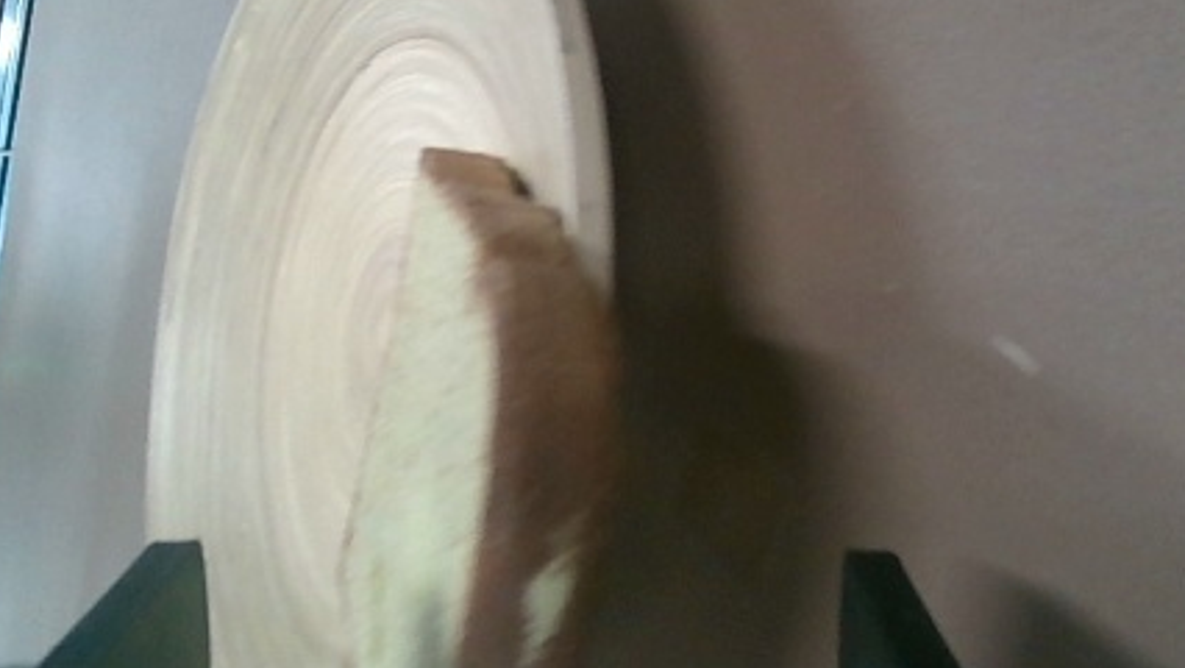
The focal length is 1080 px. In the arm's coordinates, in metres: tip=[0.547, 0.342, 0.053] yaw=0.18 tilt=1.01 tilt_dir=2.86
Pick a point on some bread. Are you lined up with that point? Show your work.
Bread: pixel (488, 555)
Where the gripper would land, going straight down: (534, 585)
Gap right in the picture ≈ 0.015 m (measured in the arm's xy plane; from this camera angle, the point appears left of the landing spot)
Gap up in the picture ≈ 0.005 m
Picture right, in the arm's axes = (cos(yaw), sin(yaw)) = (cos(0.18), sin(0.18)) = (0.984, 0.179)
Picture up, in the arm's axes = (-sin(yaw), cos(yaw)) = (-0.179, 0.984)
Move = gap right × picture right + gap up × picture up = 0.015 × (0.984, 0.179) + 0.005 × (-0.179, 0.984) = (0.014, 0.008) m
Target = tip + move = (0.547, 0.342) + (0.014, 0.008) = (0.561, 0.350) m
Distance to move = √(0.014² + 0.008²) = 0.016 m
Lined up (within 0.02 m)? 0.016 < 0.02, so yes
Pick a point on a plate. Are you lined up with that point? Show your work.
Plate: pixel (321, 218)
Where the gripper would land, going straight down: (534, 585)
Gap right in the picture ≈ -0.196 m
Gap up in the picture ≈ 0.105 m
Picture right, in the arm's axes = (cos(yaw), sin(yaw)) = (cos(0.18), sin(0.18)) = (0.984, 0.179)
Picture up, in the arm's axes = (-sin(yaw), cos(yaw)) = (-0.179, 0.984)
Move = gap right × picture right + gap up × picture up = -0.196 × (0.984, 0.179) + 0.105 × (-0.179, 0.984) = (-0.212, 0.068) m
Target = tip + move = (0.547, 0.342) + (-0.212, 0.068) = (0.335, 0.410) m
Distance to move = √((-0.212)² + 0.068²) = 0.223 m
Lined up (within 0.02 m)? 0.223 ≥ 0.02, so no
